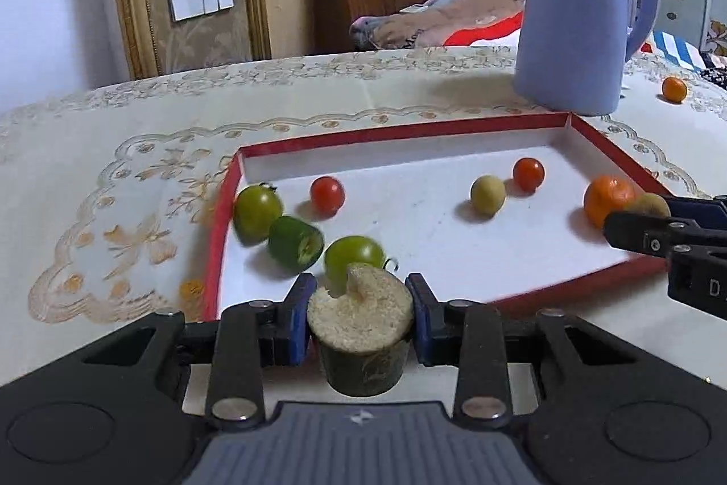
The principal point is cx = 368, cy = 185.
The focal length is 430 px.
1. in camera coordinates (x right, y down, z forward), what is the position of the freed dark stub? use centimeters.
(0.1, 4.1, 11.4)
